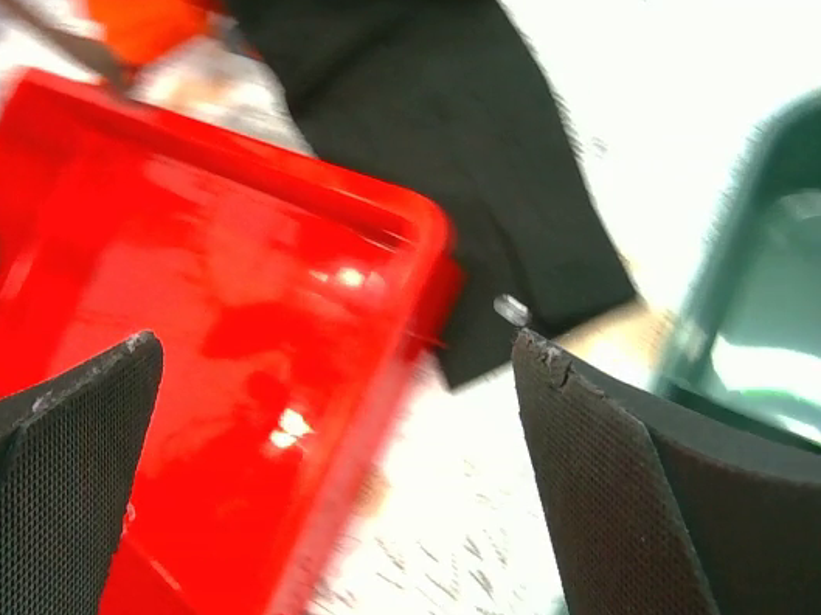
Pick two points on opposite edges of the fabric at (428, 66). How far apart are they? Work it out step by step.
True span: about 14.7 cm
Opposite edges: (309, 142), (508, 17)
Span in pixels = sqrt((508 - 309)^2 + (142 - 17)^2) = 235 px
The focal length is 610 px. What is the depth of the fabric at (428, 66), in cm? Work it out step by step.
Distance from the camera = focal length * true span / span in pixels = 610 * 14.7 / 235 = 38.2 cm
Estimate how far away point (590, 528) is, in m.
0.103
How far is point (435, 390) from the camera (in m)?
0.332
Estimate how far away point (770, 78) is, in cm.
28.6
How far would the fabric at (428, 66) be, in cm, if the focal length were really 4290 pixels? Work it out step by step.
Distance from the camera = focal length * true span / span in pixels = 4290 * 14.7 / 235 = 268.4 cm
